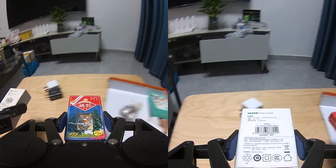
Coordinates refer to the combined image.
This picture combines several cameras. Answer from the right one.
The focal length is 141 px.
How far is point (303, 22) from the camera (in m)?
1.328
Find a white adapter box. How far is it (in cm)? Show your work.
Pixel: (266, 138)
Edge pixels: (237, 140), (295, 139)
Size in pixels = √((295 − 237)² + (140 − 139)²) = 58 px
True size ≈ 5.0 cm
Depth = focal length × true size / size in pixels = 141 × 5.0 / 58 = 12.2 cm
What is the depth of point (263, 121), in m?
0.132
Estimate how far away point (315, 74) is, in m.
1.384
